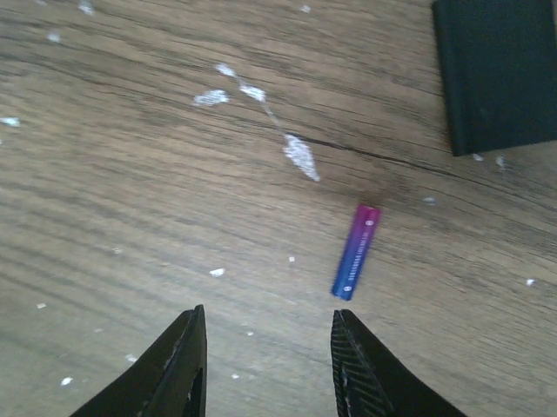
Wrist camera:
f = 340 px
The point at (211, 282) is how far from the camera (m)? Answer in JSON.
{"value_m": 0.174}
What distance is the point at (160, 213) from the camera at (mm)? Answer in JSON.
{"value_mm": 174}
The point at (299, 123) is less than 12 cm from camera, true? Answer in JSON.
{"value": false}
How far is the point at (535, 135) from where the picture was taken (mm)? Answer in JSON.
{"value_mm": 124}
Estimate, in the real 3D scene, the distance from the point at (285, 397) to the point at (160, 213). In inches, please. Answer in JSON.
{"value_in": 4.6}
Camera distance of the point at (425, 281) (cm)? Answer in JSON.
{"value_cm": 15.2}
